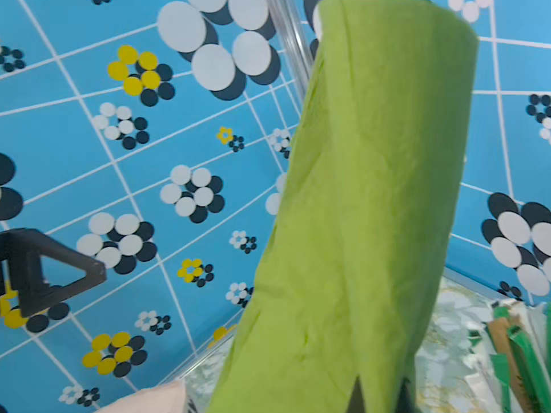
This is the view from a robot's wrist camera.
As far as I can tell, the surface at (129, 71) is 694 millimetres from the camera.
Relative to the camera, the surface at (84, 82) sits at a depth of 673 millimetres.
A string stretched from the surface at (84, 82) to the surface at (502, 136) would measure 639 millimetres.
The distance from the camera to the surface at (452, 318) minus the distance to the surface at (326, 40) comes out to 537 millimetres.
